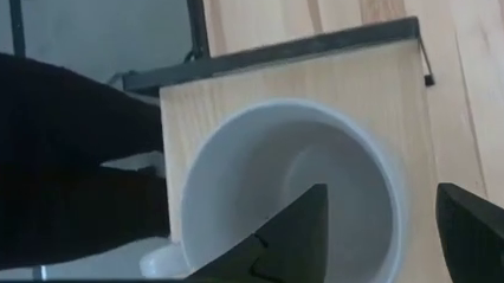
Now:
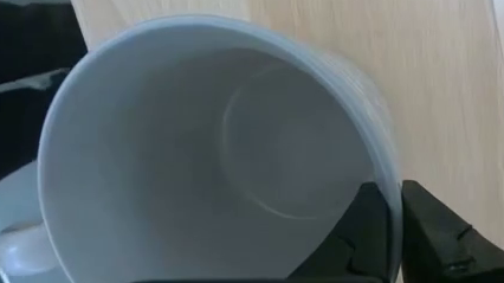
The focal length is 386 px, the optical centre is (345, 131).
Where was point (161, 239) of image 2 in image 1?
out of view
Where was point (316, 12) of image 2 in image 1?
hidden
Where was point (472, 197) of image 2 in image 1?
out of view
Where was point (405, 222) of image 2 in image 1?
on the gripper
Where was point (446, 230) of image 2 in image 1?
on the gripper
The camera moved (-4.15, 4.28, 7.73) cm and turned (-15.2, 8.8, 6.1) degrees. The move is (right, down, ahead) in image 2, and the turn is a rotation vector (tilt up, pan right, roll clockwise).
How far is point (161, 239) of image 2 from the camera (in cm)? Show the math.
Same point in image 1: out of view, so can't triangulate
Depth by eye ≈ 14.4 cm
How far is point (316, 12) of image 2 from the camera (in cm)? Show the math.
Same point in image 1: hidden, so can't triangulate
Depth by eye ≈ 17.4 cm
